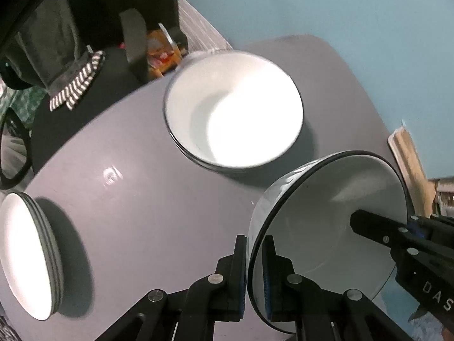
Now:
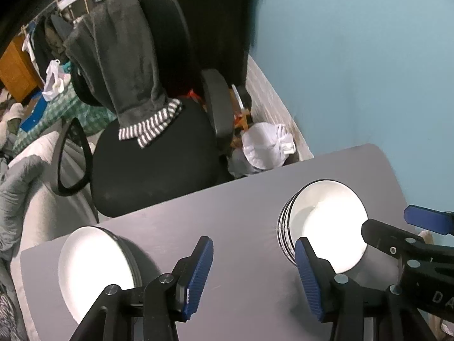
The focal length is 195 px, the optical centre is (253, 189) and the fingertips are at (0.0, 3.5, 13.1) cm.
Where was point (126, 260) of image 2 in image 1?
[36, 225]
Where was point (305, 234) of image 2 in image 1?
[211, 133]
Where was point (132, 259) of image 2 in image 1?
[44, 222]
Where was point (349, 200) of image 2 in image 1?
[271, 72]
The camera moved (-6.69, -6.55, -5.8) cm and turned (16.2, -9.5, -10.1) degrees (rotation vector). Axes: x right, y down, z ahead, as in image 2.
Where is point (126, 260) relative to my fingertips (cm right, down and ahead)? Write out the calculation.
In image 1: (36, 225)
Lens distortion: too large to triangulate
Depth ≈ 19.3 cm
Right of the camera ≈ -15.8 cm
Down from the camera ≈ 8.8 cm
Offset = (right, down, depth) − fingertips = (-15.8, 8.8, 19.3) − (0.0, 3.5, 13.1) = (-15.8, 5.3, 6.2) cm
Is that point where the fingertips would close? no
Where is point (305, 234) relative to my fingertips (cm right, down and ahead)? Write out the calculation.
In image 1: (211, 133)
Lens distortion: small
Corrected for the turn = (211, 133) rotated by (-16.2, 9.5, 10.1) degrees = (250, 187)
Parallax in x = 250 − 305 = -55 px
Pixels from centre = 250 − 253 = -3 px
Depth = (focal length × move right − pixels from centre × move ahead) / parallax = (195 × (-6.69) − (-3) × (-5.8)) / (-55) = (-1304.55 − 17.4) / (-55) = -1321.95 / (-55) = 24.0 cm
Right of the camera ≈ 6.7 cm
Down from the camera ≈ 5.7 cm
Offset = (right, down, depth) − fingertips = (6.7, 5.7, 24.0) − (0.0, 3.5, 13.1) = (6.7, 2.2, 10.9) cm
Is that point where the fingertips would close? no
